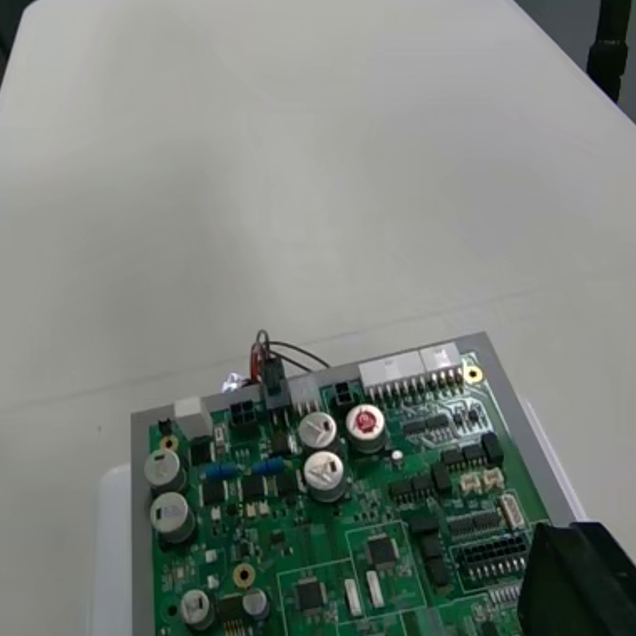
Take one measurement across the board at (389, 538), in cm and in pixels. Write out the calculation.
Real size ≈ 17.0 cm
Edge pixels: (155, 584), (543, 508)
Apparent size = √((543 − 155)² + (584 − 508)²) = 395 px
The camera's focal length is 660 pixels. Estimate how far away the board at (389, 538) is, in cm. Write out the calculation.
Distance = focal length × real size ÷ apparent size = 660 × 17.0 ÷ 395 = 28.4 cm
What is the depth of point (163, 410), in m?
0.35
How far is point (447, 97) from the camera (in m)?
0.72
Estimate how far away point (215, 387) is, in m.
0.52
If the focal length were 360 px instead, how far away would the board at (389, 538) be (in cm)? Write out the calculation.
Distance = focal length × real size ÷ apparent size = 360 × 17.0 ÷ 395 = 15.5 cm
